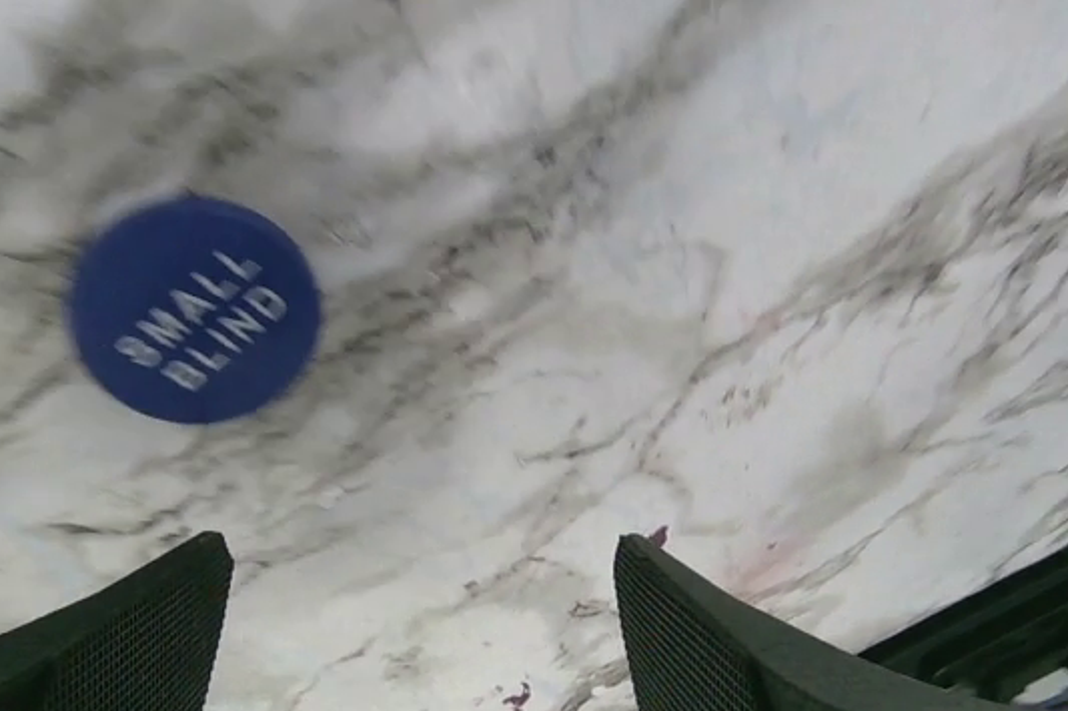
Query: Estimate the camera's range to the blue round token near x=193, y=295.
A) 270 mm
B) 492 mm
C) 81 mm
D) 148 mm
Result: D
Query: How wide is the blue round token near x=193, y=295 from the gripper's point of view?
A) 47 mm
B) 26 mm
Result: A
